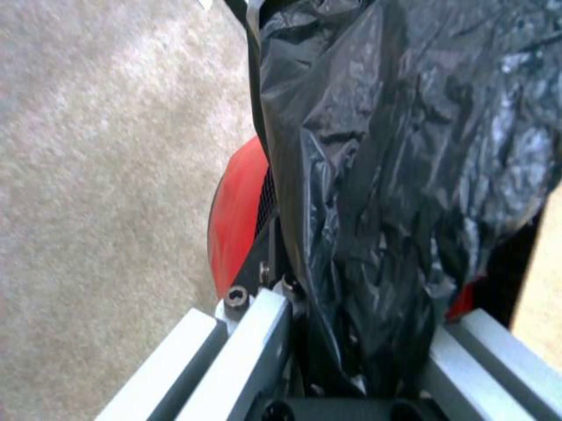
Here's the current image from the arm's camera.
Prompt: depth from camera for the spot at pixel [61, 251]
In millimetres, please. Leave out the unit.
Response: 364

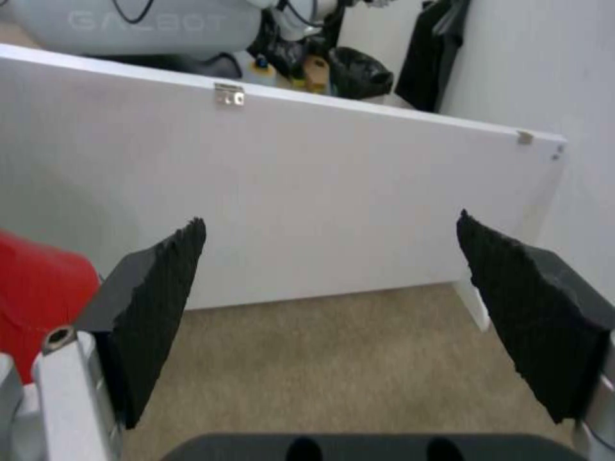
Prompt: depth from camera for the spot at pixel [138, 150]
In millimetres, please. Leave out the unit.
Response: 489

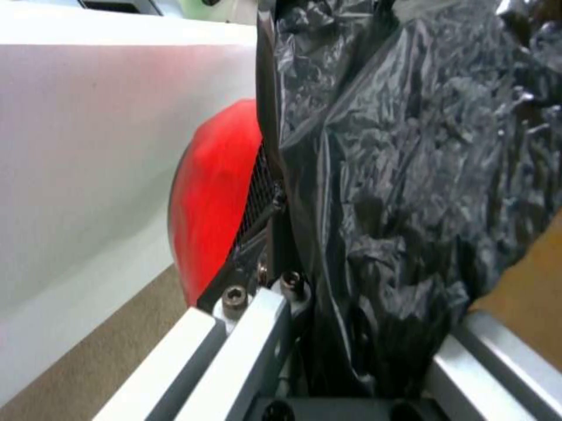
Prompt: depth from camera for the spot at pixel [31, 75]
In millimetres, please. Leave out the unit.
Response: 159

